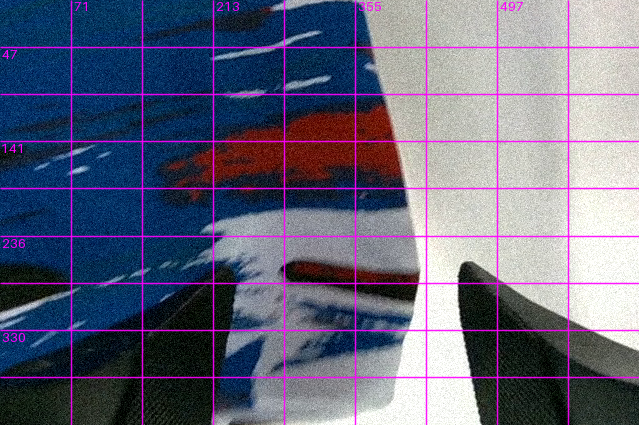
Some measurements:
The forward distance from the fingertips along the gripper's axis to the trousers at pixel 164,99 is 3.9 inches.
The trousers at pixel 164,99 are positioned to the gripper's left.
